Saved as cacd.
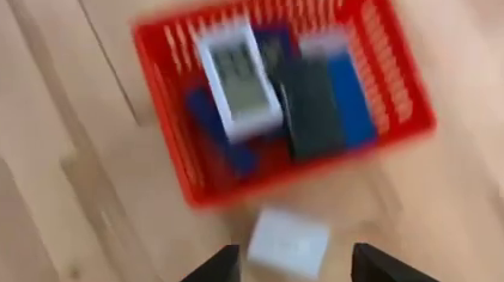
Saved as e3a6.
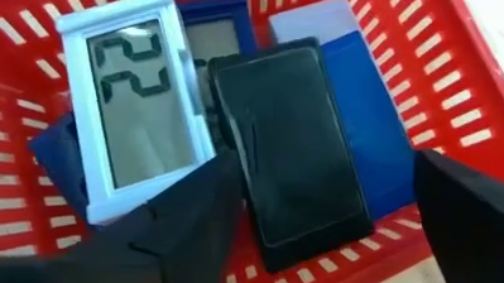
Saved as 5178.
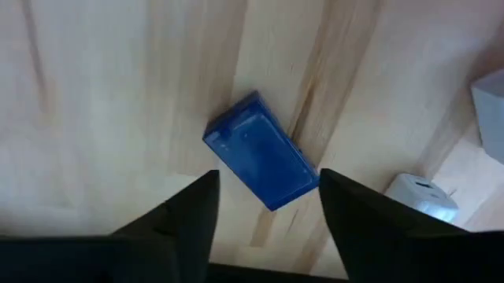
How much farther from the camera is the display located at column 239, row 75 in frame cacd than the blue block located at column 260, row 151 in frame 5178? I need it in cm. 10.0cm.
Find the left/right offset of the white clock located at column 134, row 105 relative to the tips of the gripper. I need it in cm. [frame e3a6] Left by 5.7cm.
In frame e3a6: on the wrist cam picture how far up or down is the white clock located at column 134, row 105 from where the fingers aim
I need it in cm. Up by 1.2cm.
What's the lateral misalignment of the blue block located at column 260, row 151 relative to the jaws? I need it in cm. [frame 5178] Left by 0.6cm.
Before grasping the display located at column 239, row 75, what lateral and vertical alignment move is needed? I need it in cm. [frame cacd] Left by 2.7cm and up by 4.2cm.
